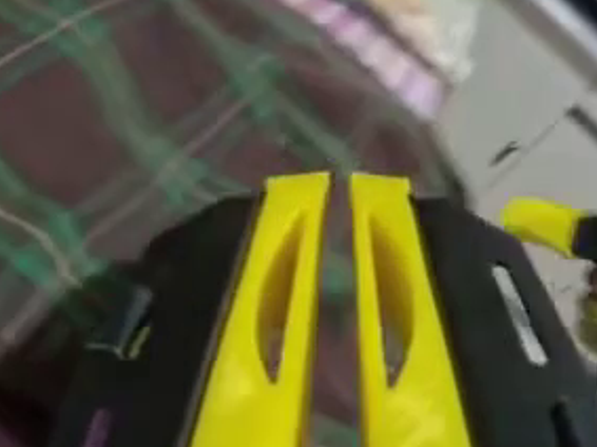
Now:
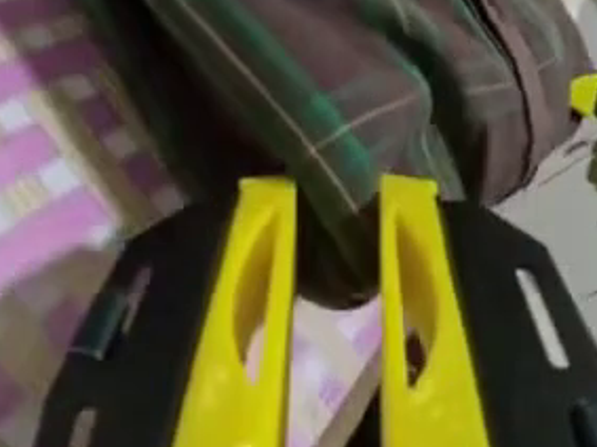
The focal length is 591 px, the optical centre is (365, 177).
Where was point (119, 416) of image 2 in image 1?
on the gripper
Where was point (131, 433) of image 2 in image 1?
on the gripper
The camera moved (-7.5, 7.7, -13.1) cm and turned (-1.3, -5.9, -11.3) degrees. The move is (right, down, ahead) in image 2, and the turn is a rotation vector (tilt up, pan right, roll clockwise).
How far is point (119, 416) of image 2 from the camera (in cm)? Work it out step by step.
Match in image 1: it moves with the camera, so can't triangulate
Estimated depth ≈ 7.1 cm
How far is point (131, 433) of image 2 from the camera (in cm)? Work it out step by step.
Match in image 1: it moves with the camera, so can't triangulate
Estimated depth ≈ 7.0 cm
